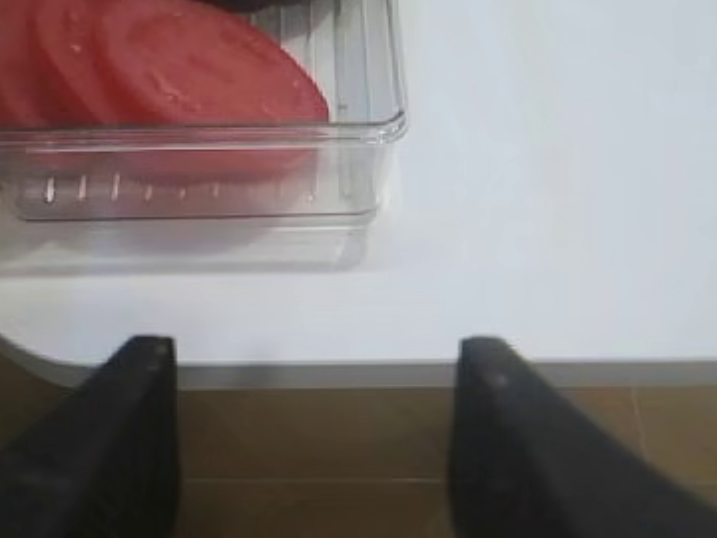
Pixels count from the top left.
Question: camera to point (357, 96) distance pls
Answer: Point (357, 96) has a depth from the camera of 34.7cm.

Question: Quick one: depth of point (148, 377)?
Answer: Along the camera's viewing axis, point (148, 377) is 10.3cm out.

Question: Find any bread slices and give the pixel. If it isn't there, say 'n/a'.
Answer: n/a

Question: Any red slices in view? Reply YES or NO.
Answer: YES

